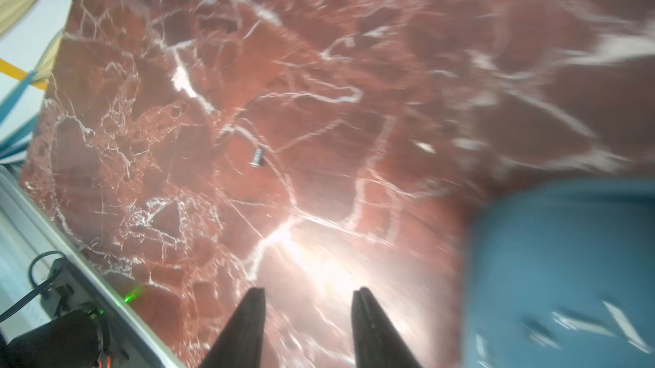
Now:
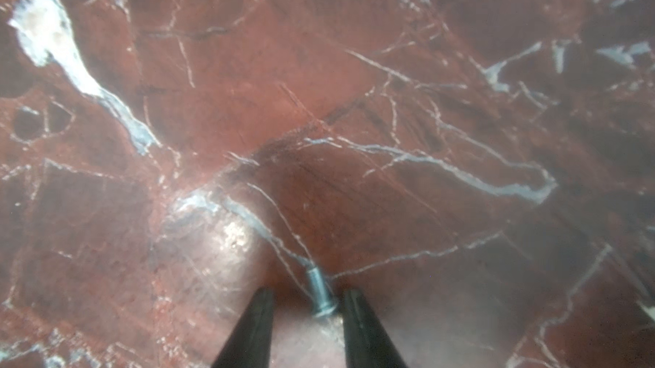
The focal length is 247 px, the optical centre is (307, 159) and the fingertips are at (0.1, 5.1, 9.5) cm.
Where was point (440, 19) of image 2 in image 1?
[302, 40]
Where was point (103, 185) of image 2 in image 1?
[196, 129]
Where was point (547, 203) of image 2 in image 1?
[359, 102]
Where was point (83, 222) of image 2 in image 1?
[190, 144]
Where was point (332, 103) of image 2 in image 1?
[268, 81]
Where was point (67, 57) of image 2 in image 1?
[186, 86]
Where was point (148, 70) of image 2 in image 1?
[209, 84]
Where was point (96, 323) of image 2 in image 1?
[194, 185]
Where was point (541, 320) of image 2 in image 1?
[365, 157]
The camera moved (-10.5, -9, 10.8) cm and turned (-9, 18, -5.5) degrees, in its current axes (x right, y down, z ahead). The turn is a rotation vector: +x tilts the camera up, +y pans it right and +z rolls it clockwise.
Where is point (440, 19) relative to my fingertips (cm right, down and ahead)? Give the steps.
Same point in image 1: (302, 40)
Lens distortion: small
Without the rotation = (302, 40) rotated by (9, -18, 5.5) degrees = (232, -25)
Disparity in x = 232 - 440 = -208 px
Pixels from centre = 232 - 307 = -75 px
Depth = (focal length * move right - pixels from centre * move ahead) / disparity = (247 * (-10.5) - (-75) * 10.8) / (-208) = (-2593.5 - (-810)) / (-208) = -1783.5 / (-208) = 8.6 cm
Right of the camera ~ 4.6 cm
Down from the camera ~ -4.5 cm
From the fingertips = (right, down, depth) - fingertips = (4.6, -4.5, 8.6) - (0.1, 5.1, 9.5) = (4.5, -9.6, -0.9) cm
Between the fingers? no
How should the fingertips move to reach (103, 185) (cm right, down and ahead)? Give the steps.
Same point in image 1: (196, 129)
Lens distortion: small
Without the rotation = (196, 129) rotated by (9, -18, 5.5) degrees = (82, 58)
Disparity in y = 58 - 185 = -127 px
Pixels from centre = 58 - 159 = -101 px
Depth = (focal length * move down - pixels from centre * move ahead) / disparity = (247 * (-9) - (-101) * 10.8) / (-127) = (-2223 - (-1090.8)) / (-127) = -1132.2 / (-127) = 8.9 cm
Right of the camera = (x - centre x) * depth / focal length = (103 - 307) * 8.9 / 247 = -7.4 cm
Down from the camera = (y - centre y) * depth / focal length = (185 - 159) * 8.9 / 247 = 0.9 cm
From the fingertips = (right, down, depth) - fingertips = (-7.4, 0.9, 8.9) - (0.1, 5.1, 9.5) = (-7.5, -4.2, -0.6) cm
Between the fingers? no
